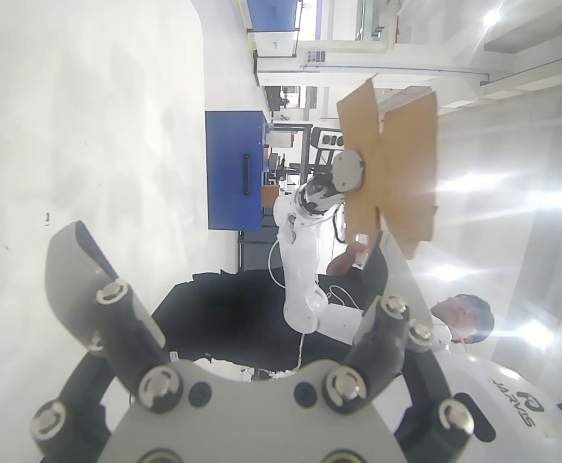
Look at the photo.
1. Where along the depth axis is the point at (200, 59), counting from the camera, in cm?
58 cm
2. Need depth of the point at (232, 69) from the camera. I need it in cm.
391 cm
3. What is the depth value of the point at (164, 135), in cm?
41 cm
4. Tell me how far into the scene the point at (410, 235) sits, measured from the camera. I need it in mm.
275 mm
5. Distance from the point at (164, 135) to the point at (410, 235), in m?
0.41 m
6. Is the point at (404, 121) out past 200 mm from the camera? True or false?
True
